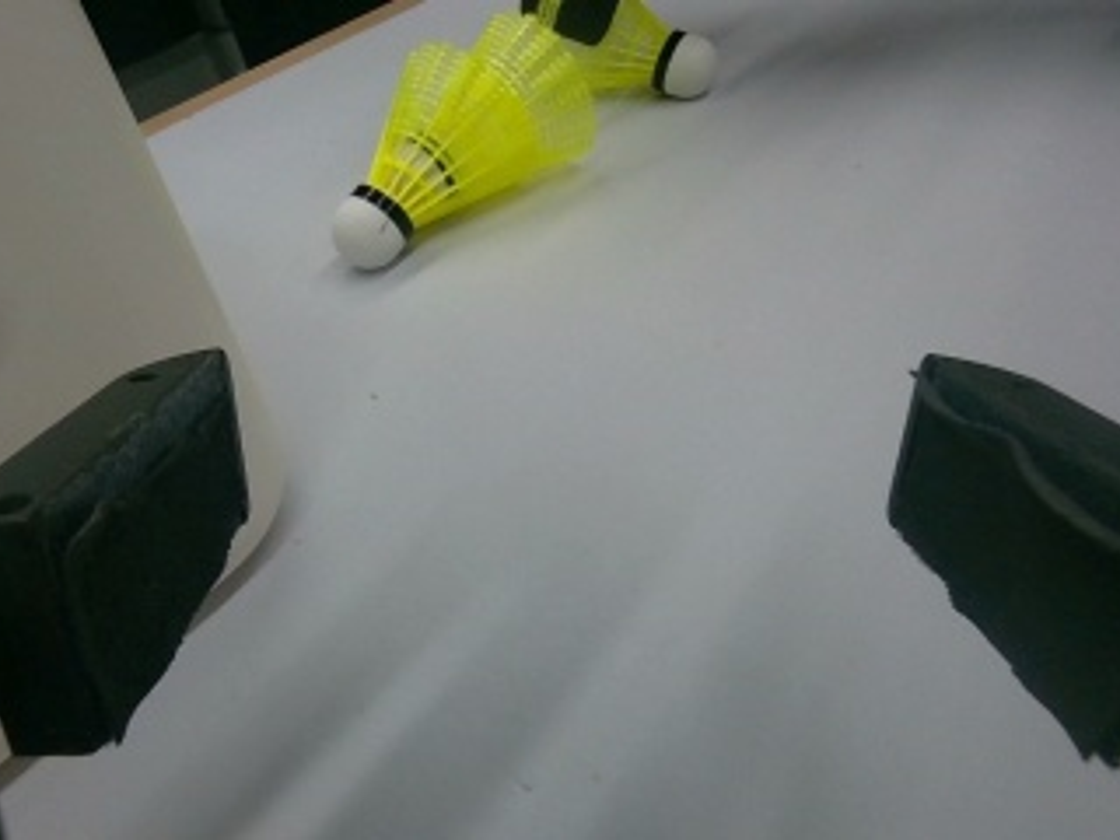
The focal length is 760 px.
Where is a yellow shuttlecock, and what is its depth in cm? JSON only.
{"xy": [488, 120], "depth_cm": 28.0}
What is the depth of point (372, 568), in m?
0.183
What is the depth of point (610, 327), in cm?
23.8
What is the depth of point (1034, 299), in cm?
21.7
